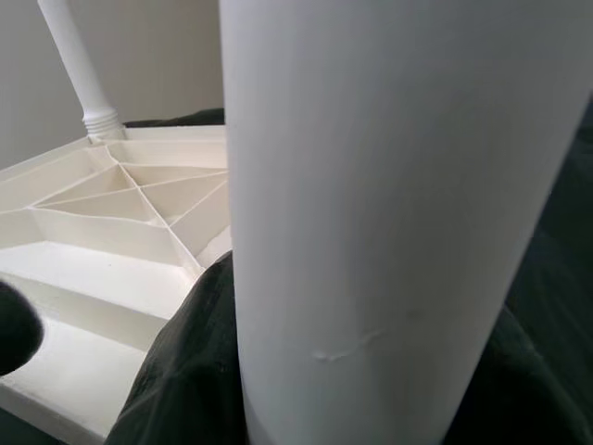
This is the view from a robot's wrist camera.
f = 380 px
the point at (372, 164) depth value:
48mm.
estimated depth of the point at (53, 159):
453mm.
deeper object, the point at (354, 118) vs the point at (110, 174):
The point at (110, 174).
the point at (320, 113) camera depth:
47mm.
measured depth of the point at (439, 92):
44mm.
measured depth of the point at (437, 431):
60mm.
